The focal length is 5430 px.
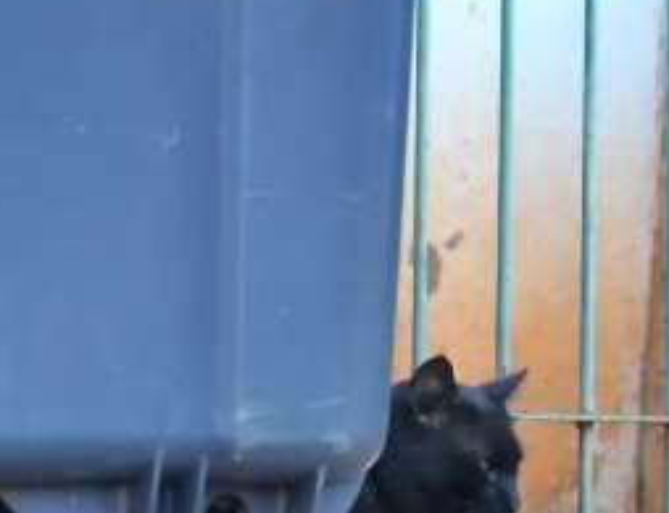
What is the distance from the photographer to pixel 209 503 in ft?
18.8

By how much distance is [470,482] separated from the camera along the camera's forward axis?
28.4ft

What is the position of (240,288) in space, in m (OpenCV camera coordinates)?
(-0.10, 0.03, 5.63)

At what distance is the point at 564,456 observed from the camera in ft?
34.5

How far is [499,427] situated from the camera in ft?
28.5

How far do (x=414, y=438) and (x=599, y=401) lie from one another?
1.99m

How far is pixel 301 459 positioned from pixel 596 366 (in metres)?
4.86

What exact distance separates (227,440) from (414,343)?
3.25 meters

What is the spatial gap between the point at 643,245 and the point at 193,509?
5105 mm

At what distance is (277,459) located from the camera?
567 centimetres

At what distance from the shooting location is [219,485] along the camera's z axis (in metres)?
5.70

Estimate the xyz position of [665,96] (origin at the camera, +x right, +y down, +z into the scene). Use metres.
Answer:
(0.65, -0.31, 10.62)

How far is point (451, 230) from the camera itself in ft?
33.7

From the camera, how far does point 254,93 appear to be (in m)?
5.65

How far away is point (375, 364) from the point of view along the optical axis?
5888 mm

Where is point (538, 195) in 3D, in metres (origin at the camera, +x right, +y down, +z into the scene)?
(0.39, -0.12, 10.38)

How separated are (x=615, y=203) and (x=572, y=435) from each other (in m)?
0.48
